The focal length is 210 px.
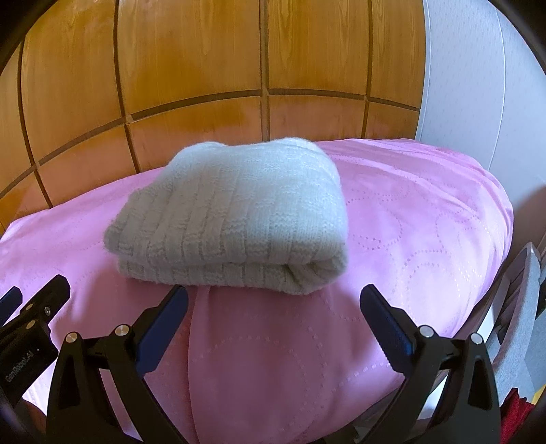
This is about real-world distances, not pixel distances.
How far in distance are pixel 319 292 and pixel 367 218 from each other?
15.1cm

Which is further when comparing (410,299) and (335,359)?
(410,299)

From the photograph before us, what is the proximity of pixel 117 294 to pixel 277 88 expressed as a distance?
625 mm

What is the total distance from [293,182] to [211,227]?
3.53 inches

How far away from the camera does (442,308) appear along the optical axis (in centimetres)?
16.7

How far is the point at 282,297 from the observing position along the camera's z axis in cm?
19.7

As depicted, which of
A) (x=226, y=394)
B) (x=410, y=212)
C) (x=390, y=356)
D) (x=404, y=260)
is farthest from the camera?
(x=410, y=212)

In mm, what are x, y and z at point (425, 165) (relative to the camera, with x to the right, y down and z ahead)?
(452, -190, 492)

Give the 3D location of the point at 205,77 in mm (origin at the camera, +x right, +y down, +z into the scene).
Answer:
(-180, -399, 431)

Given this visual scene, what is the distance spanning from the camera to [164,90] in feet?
1.340

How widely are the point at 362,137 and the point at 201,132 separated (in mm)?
614

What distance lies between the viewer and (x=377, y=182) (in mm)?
388

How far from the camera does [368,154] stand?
1.775 ft

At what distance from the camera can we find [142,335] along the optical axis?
0.063 m

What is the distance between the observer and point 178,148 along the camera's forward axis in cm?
52.8

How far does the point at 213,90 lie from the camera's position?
0.464m

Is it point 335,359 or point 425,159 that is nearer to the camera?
point 335,359

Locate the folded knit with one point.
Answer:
[232, 215]
